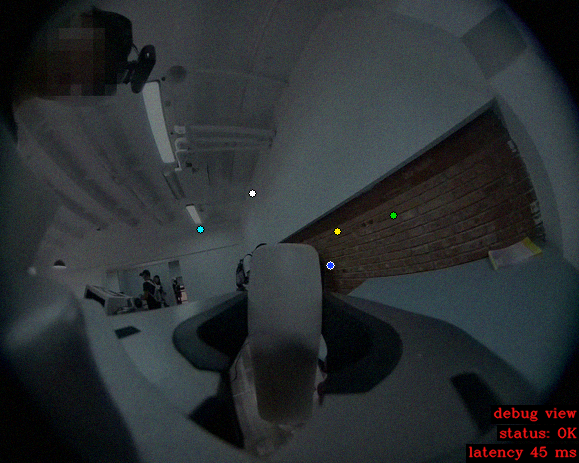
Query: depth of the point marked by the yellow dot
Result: 130 cm
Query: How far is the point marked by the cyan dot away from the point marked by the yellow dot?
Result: 454 cm
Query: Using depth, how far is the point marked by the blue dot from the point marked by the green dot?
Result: 86 cm
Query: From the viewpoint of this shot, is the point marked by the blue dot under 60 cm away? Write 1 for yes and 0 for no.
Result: 0
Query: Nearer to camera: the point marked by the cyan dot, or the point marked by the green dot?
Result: the point marked by the green dot
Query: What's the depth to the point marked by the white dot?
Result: 306 cm
